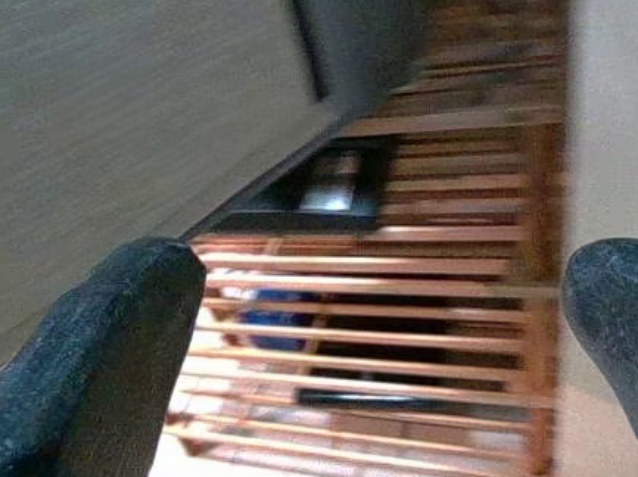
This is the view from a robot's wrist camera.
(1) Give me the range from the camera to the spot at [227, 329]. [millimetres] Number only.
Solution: 853
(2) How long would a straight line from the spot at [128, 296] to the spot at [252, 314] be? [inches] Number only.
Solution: 31.2
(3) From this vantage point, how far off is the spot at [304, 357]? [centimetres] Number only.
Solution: 82.6
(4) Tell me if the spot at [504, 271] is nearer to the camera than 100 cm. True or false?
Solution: True.
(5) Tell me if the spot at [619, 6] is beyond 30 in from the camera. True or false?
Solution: False.
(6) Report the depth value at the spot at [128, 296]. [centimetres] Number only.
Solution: 7.8
